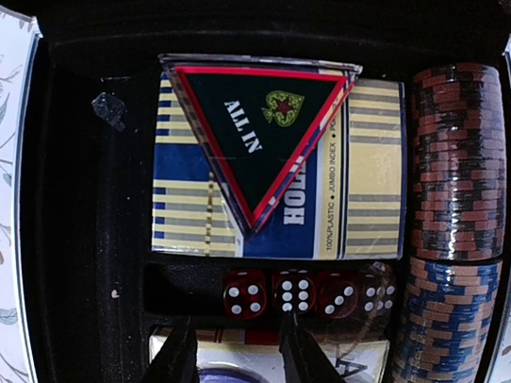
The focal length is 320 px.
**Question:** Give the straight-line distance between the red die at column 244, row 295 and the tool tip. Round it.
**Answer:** The red die at column 244, row 295 sits 2 centimeters from the gripper's fingertips.

